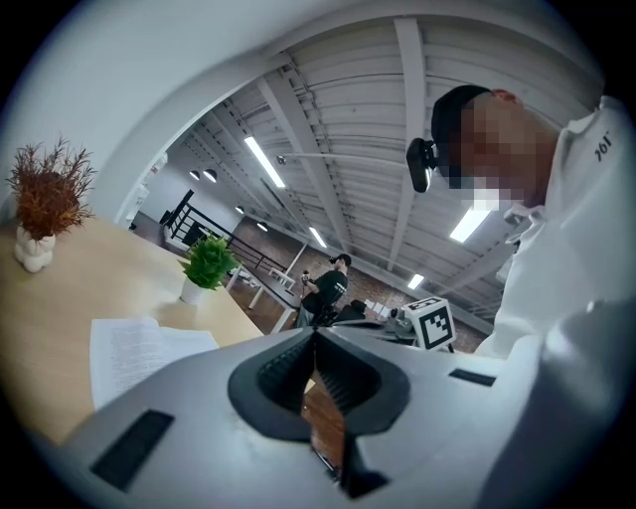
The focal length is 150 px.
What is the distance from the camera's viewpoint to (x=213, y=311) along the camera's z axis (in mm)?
542

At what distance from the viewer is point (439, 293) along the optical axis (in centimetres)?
357.2

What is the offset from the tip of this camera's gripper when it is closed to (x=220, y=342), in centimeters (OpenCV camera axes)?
(-33.1, 24.1, 29.6)

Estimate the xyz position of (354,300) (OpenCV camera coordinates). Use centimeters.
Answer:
(70.9, 89.5, 276.2)

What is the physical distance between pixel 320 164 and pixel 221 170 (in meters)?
4.261

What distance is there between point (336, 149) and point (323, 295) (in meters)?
2.182

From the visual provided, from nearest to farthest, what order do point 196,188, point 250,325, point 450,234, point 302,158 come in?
1. point 250,325
2. point 450,234
3. point 302,158
4. point 196,188

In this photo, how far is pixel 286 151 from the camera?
2674mm

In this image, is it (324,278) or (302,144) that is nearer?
(324,278)

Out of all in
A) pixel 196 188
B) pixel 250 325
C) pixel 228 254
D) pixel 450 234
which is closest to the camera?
pixel 228 254

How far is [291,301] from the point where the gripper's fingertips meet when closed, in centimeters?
175.1

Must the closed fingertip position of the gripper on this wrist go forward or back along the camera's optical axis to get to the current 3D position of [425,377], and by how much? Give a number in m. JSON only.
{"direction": "back", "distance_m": 0.069}

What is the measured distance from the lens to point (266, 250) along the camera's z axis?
4.806 meters

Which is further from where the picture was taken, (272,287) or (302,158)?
(302,158)

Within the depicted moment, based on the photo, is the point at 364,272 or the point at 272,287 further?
the point at 364,272

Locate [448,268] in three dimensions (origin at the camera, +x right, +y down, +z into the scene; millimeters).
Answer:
(3124, 351, 2894)

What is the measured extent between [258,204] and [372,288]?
4.613 m

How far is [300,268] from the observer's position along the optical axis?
477.9 centimetres

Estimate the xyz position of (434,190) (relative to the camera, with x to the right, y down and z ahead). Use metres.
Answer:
(1.667, -0.908, 1.717)

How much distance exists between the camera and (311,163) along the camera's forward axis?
2.270 metres

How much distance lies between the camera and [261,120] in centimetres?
216.6

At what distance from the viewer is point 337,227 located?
377.7 centimetres

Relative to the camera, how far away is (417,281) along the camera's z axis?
10.297 ft

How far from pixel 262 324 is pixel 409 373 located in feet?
9.266

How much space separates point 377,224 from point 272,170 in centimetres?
246.9

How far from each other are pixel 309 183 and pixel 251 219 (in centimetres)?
297.7

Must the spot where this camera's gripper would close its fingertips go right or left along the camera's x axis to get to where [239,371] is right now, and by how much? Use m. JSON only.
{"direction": "left", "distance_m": 0.039}
